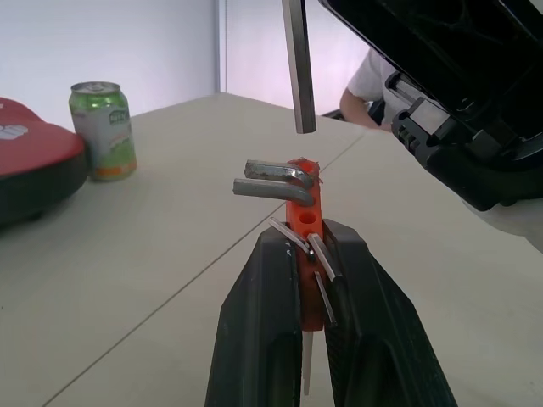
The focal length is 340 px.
So how far away from us is the orange holder at (305, 216) in this picture? (in inches) Answer in a sentence.
=> The camera sees the orange holder at (305, 216) at a depth of 3.5 in.
So how far away from us is the surface at (346, 249) in this picture? (in inches) Answer in a sentence.
=> The camera sees the surface at (346, 249) at a depth of 2.9 in.
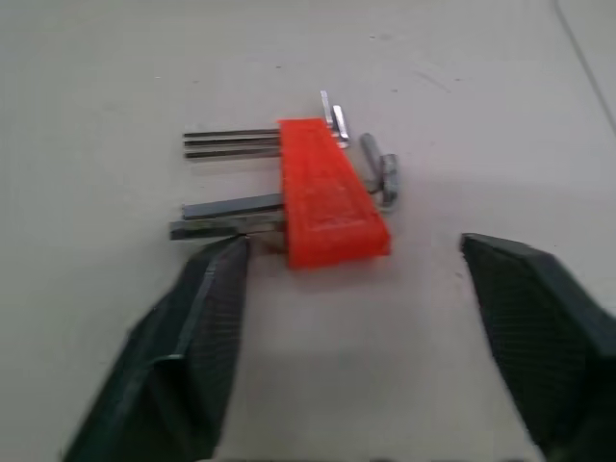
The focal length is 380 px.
So how far away from us is the surface at (194, 134) in this picture? (in inches) Answer in a sentence.
=> The camera sees the surface at (194, 134) at a depth of 4.8 in.
So how far away from us is the hex key holder at (327, 193) in this picture? (in inches) Answer in a sentence.
=> The camera sees the hex key holder at (327, 193) at a depth of 4.2 in.
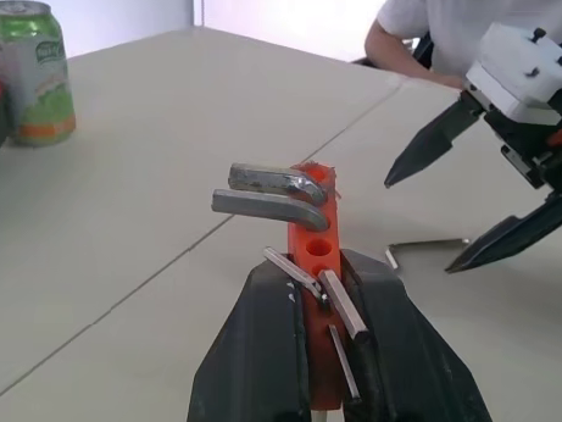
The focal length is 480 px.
So how far away from us is the surface at (350, 110) in this picture? (in inches) Answer in a sentence.
=> The camera sees the surface at (350, 110) at a depth of 21.9 in.
So how far away from us is the holder at (315, 249) in this picture? (in inches) Answer in a sentence.
=> The camera sees the holder at (315, 249) at a depth of 3.6 in.
